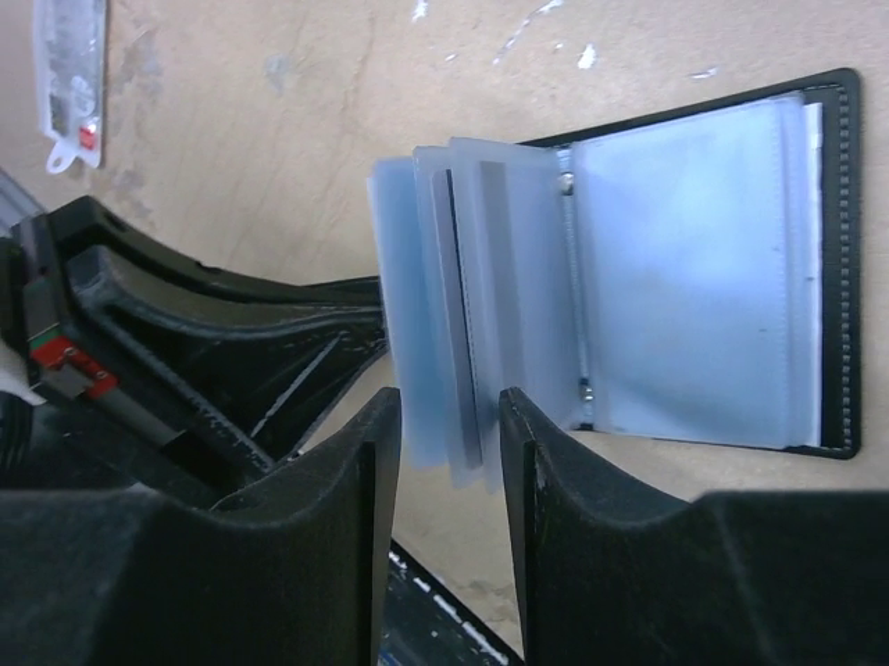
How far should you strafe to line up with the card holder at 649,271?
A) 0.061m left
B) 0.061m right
B) 0.061m right
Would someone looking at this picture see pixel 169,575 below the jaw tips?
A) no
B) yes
B) yes
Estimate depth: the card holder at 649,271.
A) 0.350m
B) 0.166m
B) 0.166m
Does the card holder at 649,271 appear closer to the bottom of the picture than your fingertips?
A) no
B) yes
A) no
